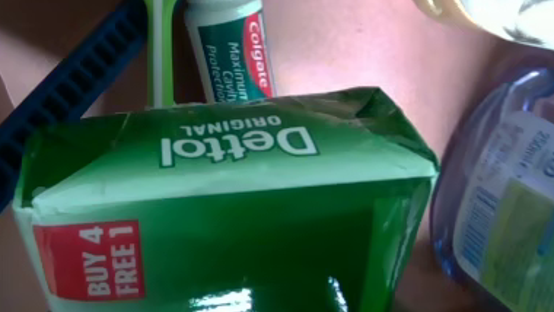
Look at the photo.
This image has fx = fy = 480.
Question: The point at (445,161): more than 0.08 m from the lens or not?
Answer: Yes.

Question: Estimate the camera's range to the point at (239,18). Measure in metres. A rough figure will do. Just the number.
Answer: 0.12

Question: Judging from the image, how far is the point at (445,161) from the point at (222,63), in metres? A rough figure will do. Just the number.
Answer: 0.10

